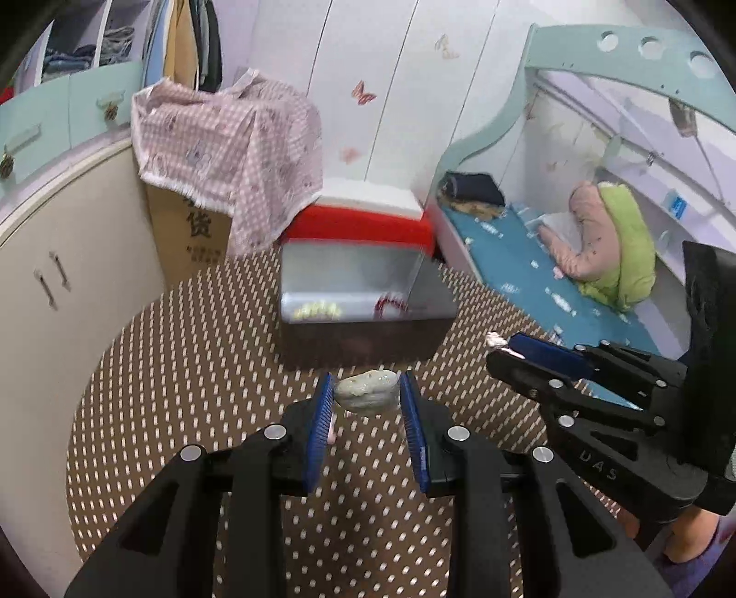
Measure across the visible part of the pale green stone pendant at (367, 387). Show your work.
Physical size: about 2.0 cm
Edges: (367, 371), (367, 415)
Size in pixels = 415 - 371 = 44 px
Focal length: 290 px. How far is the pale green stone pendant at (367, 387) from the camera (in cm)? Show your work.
Depth = focal length * physical size / size in pixels = 290 * 2.0 / 44 = 13.2 cm
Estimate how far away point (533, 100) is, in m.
1.098
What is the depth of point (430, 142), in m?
1.343
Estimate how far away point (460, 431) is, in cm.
7.9
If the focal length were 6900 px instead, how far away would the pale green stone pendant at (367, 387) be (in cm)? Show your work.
Depth = focal length * physical size / size in pixels = 6900 * 2.0 / 44 = 313.6 cm
